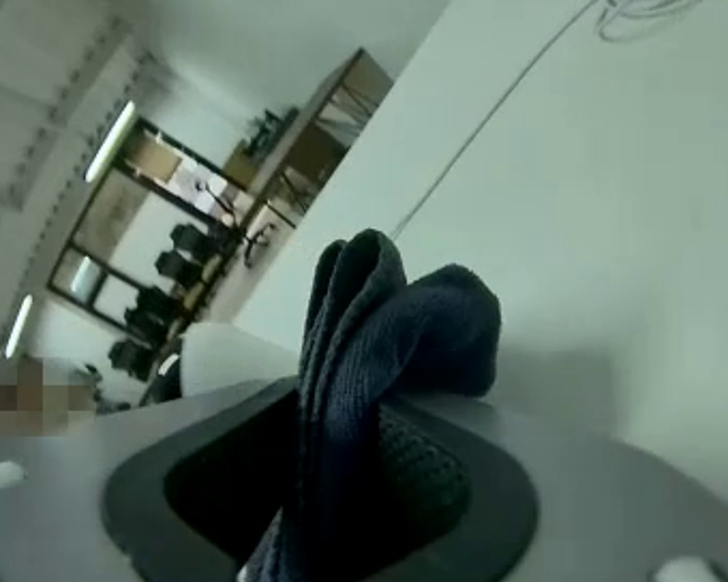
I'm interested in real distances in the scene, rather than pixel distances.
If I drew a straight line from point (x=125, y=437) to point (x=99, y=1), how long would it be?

Close to 364 cm.

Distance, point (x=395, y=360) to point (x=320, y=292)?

Roughly 3 cm.

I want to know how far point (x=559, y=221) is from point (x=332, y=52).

Estimated: 164 cm.

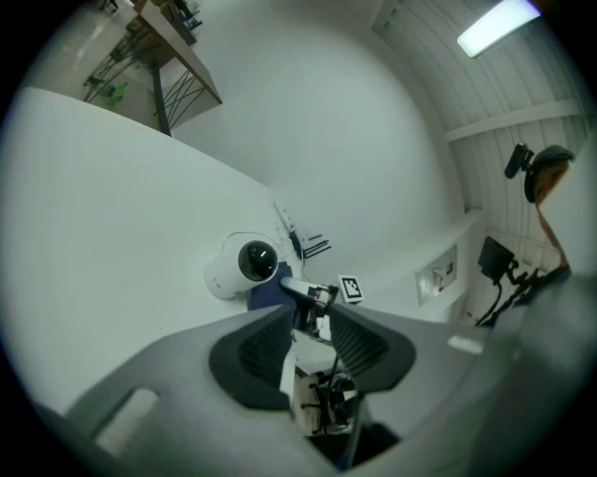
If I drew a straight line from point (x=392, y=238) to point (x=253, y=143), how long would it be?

Close to 140 cm.

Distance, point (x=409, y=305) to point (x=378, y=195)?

Roughly 106 cm.

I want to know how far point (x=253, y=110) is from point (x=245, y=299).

Estimated: 137 cm.

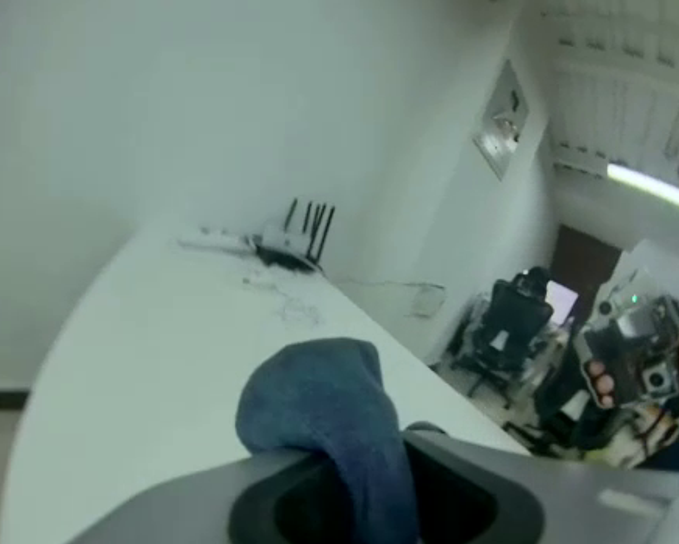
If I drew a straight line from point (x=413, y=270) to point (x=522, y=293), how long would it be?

Close to 94 cm.

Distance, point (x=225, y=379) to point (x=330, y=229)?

Roughly 87 cm.

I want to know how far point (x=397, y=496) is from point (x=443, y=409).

Estimated: 32 cm.

